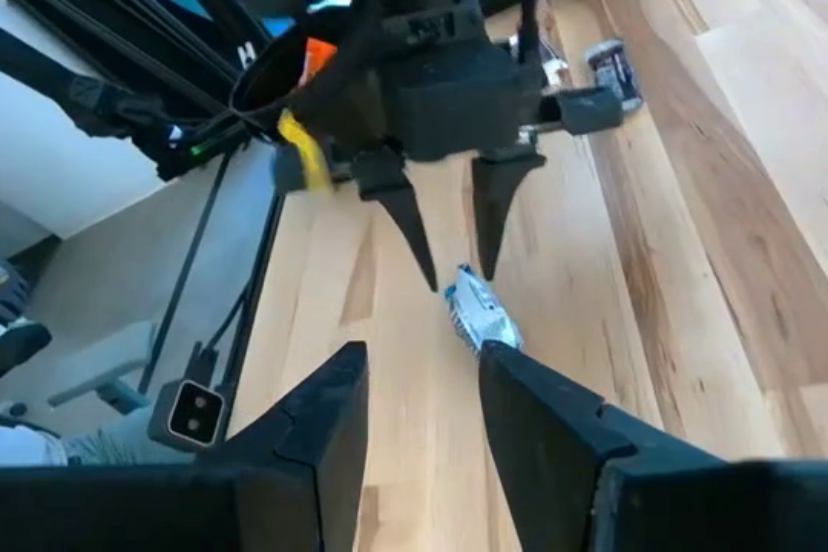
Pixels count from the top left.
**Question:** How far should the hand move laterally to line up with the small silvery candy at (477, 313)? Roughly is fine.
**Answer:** Right: 5 centimeters.

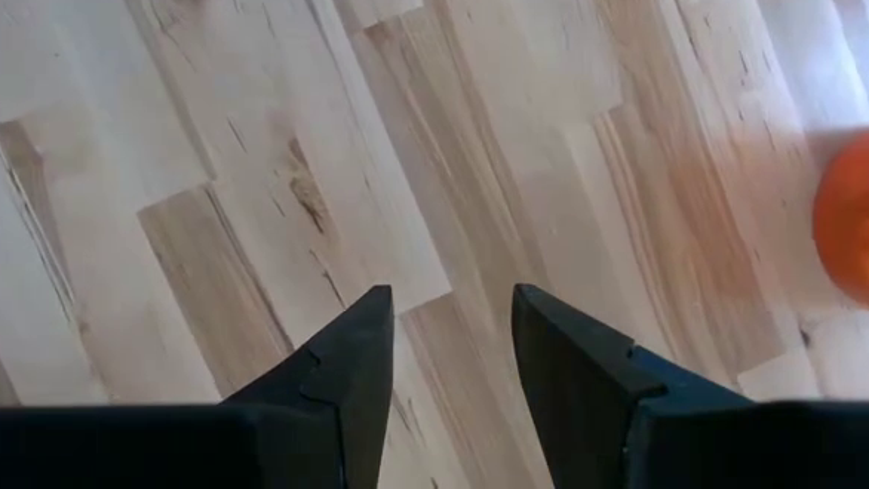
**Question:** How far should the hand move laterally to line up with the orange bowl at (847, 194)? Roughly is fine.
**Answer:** Right: 22 centimeters.

